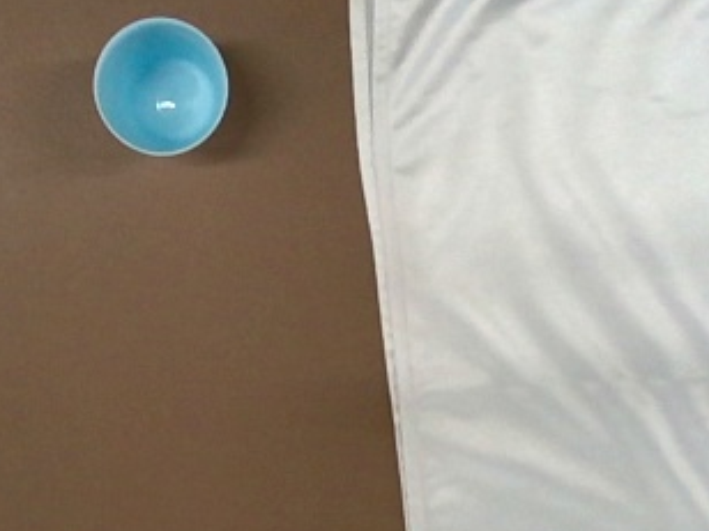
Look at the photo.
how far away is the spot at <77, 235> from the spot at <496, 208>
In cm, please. 28.4 centimeters
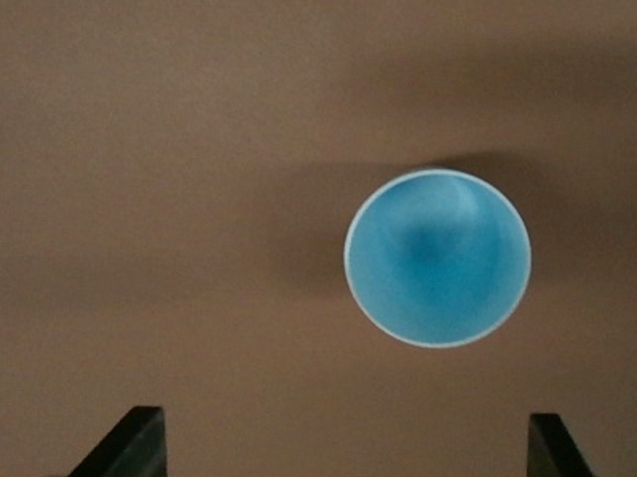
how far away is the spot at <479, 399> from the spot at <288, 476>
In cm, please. 12.5 centimeters
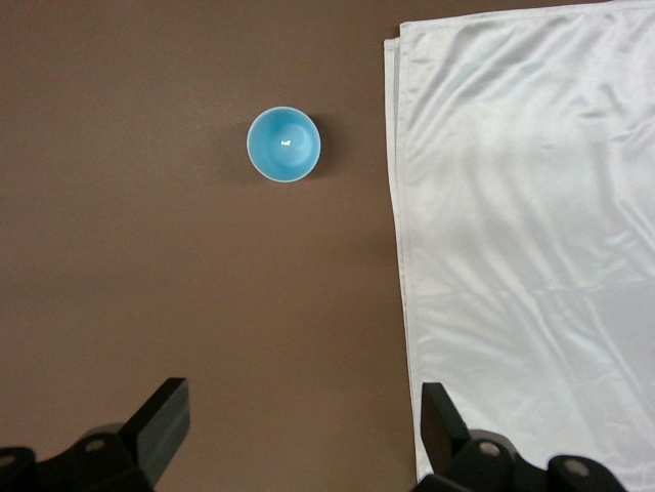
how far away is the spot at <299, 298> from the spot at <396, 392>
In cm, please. 20.2 centimeters
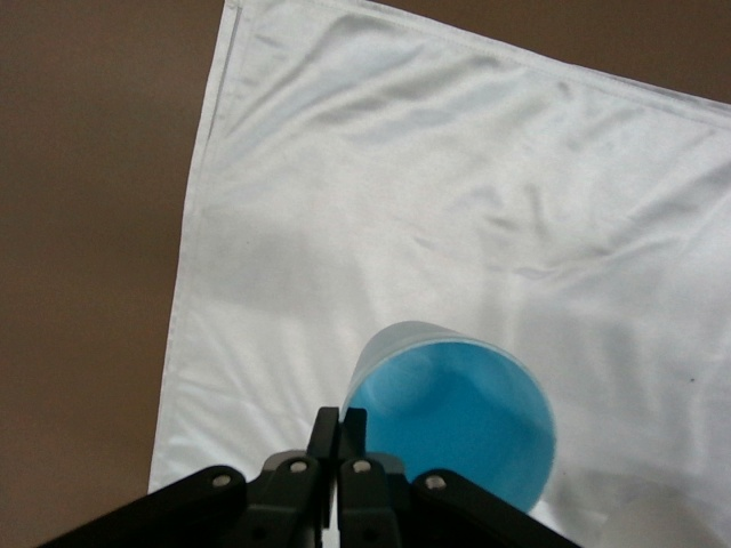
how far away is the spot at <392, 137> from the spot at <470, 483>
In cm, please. 28.0 centimeters
